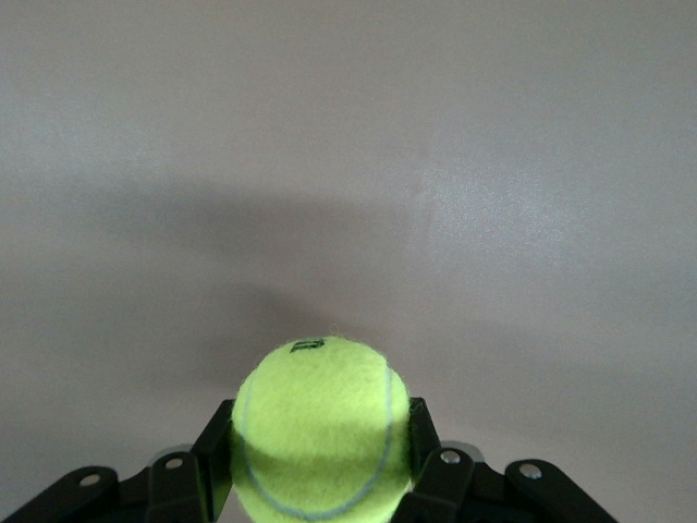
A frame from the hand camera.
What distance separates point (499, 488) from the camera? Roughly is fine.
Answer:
106mm
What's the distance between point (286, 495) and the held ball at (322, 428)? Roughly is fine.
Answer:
21mm
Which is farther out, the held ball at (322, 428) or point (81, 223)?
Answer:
Point (81, 223)
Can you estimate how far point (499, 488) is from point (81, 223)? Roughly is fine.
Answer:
271mm
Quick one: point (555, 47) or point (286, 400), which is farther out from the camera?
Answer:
Point (555, 47)
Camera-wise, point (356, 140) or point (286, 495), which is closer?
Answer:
Point (286, 495)
